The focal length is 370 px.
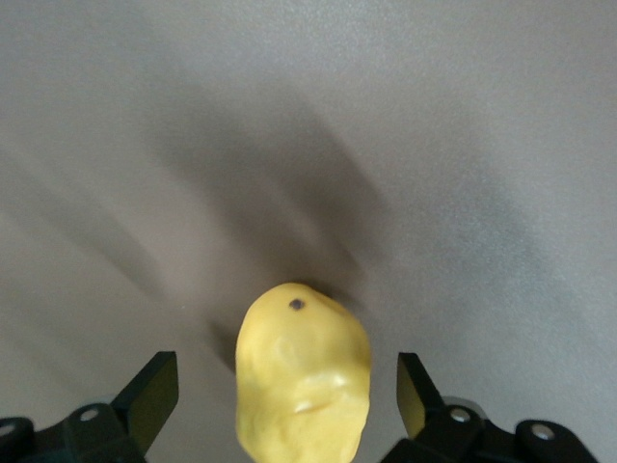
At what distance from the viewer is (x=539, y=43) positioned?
0.384ft

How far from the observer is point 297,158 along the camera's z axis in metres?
0.139

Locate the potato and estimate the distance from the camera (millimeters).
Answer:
(304,377), 121 millimeters

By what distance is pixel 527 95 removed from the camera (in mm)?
123

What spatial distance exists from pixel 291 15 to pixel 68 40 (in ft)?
0.259

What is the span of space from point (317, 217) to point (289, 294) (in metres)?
0.032

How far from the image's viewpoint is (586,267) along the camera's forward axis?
14.6 centimetres

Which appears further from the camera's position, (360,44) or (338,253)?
(338,253)

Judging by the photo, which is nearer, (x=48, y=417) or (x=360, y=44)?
(x=360, y=44)

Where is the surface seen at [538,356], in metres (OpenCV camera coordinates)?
(0.101, 0.054, 0.164)

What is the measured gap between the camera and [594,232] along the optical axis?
14.0 centimetres

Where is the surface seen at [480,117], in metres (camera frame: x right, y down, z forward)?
(0.058, -0.041, 0.127)

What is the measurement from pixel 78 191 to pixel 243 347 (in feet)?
0.308

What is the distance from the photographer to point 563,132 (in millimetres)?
127

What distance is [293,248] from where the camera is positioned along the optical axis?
0.502 ft

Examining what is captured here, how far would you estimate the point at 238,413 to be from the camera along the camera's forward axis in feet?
0.455

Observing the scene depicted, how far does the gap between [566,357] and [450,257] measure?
0.242 feet

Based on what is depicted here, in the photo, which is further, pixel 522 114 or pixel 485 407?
pixel 485 407
